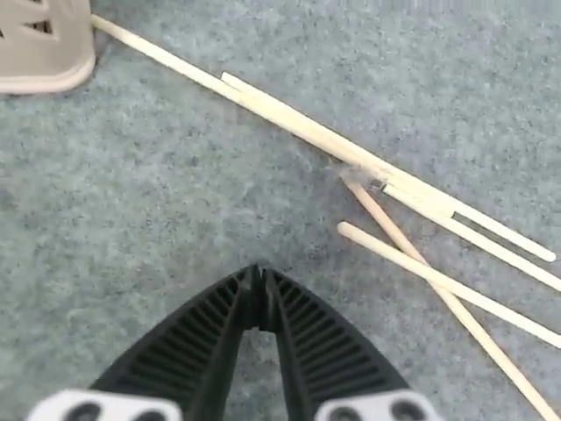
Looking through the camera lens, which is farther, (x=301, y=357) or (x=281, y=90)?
(x=281, y=90)

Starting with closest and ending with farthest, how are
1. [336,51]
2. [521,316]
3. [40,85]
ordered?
[40,85] → [521,316] → [336,51]

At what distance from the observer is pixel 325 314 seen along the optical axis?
10.9 cm

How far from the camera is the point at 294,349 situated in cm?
9.5

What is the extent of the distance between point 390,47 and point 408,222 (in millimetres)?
109

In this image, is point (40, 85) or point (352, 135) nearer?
point (40, 85)

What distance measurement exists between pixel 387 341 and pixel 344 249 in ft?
0.146

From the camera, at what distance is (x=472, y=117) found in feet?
0.768

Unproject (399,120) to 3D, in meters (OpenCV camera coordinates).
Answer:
(0.061, -0.050, 0.218)

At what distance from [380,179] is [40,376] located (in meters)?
0.163

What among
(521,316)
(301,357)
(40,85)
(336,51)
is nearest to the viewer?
(301,357)

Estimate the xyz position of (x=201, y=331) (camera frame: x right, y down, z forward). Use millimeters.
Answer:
(-22, 30, 99)

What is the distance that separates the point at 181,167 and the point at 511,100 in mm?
207

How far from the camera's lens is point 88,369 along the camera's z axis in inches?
5.57

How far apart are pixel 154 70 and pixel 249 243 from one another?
95 mm

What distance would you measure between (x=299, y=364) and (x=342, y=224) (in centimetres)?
10.2

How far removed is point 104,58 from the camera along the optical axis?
0.602ft

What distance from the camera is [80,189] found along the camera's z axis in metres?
0.162

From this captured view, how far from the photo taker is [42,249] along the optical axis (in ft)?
0.496

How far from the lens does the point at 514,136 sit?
0.239m

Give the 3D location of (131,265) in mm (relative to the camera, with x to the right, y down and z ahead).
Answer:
(-63, 22, 157)

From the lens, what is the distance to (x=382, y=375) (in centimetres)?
8.5
